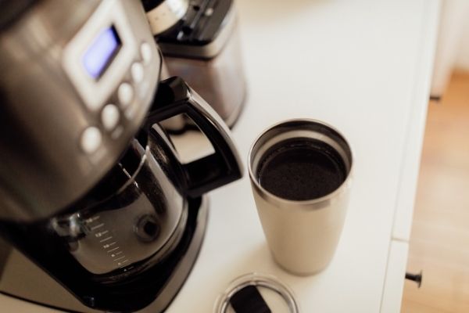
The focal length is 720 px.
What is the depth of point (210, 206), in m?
0.770
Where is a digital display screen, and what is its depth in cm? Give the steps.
Pixel: (101, 52)
Edge pixels: (89, 74), (115, 28)
Apparent size = √((115 - 89)² + (74 - 28)²) = 53 px
Physical size ≈ 3.8 cm
Depth = focal length × physical size / apparent size = 720 × 3.8 / 53 = 51.6 cm
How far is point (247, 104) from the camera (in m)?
0.863
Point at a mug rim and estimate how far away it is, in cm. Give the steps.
Pixel: (294, 202)
Edge pixels: (248, 164), (352, 173)
Apparent size = √((352 - 248)² + (173 - 164)²) = 104 px
Physical size ≈ 8.8 cm
Depth = focal length × physical size / apparent size = 720 × 8.8 / 104 = 60.9 cm
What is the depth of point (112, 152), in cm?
52.7
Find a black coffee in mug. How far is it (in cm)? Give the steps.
Pixel: (301, 169)
Edge pixels: (258, 170), (345, 168)
Apparent size = √((345 - 258)² + (170 - 168)²) = 87 px
Physical size ≈ 7.9 cm
Depth = focal length × physical size / apparent size = 720 × 7.9 / 87 = 65.4 cm
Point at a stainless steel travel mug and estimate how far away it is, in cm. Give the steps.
Pixel: (301, 217)
Edge pixels: (298, 119), (304, 274)
Apparent size = √((304 - 298)² + (274 - 119)²) = 155 px
Physical size ≈ 13.9 cm
Depth = focal length × physical size / apparent size = 720 × 13.9 / 155 = 64.6 cm
